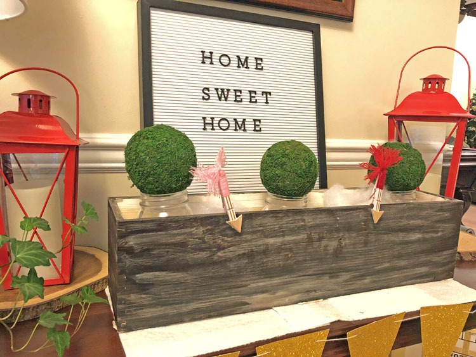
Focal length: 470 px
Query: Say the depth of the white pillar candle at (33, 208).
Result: 77.0 centimeters
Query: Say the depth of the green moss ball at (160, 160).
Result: 69.9 centimeters
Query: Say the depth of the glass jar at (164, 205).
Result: 74.1 centimeters
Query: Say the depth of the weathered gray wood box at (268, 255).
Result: 73.7 centimeters
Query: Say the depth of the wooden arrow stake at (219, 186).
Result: 71.2 centimeters
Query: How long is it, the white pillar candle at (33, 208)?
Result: 16.6 centimeters
